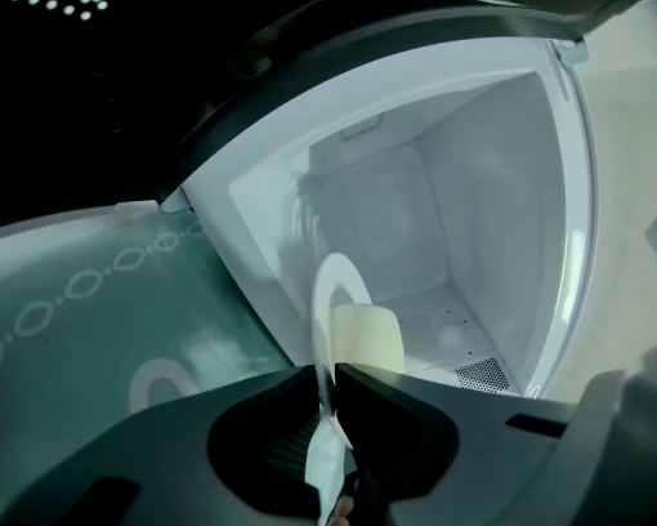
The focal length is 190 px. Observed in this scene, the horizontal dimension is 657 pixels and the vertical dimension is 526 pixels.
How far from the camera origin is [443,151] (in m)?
0.213

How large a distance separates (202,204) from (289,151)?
57mm

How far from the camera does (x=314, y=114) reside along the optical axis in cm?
7.5

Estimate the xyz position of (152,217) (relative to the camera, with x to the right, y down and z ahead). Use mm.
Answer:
(-102, -28, 88)

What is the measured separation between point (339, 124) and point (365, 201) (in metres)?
0.267

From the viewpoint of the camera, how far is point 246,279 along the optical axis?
0.117 metres

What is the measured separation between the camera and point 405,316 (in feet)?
1.108

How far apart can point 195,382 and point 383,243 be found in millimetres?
348

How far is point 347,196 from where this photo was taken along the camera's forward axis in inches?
13.13

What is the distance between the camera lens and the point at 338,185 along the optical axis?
324 mm

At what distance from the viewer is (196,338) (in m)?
0.095

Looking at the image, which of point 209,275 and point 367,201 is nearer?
point 209,275

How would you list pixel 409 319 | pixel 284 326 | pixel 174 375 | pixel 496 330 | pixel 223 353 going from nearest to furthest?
1. pixel 174 375
2. pixel 223 353
3. pixel 284 326
4. pixel 496 330
5. pixel 409 319

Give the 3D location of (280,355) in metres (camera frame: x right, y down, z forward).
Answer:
(-0.042, 0.080, 0.155)

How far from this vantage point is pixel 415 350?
26.3 cm

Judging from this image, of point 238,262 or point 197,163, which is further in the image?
point 238,262

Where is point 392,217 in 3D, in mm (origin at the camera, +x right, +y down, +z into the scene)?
(115, -83, 342)

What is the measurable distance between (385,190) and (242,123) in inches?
11.53

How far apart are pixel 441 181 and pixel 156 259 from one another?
0.345 m

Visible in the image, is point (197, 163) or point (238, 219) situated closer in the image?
point (197, 163)

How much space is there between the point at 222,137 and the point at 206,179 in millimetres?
27

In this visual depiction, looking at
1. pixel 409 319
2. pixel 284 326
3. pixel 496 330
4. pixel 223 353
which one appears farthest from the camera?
pixel 409 319

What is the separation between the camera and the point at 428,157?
26.3cm
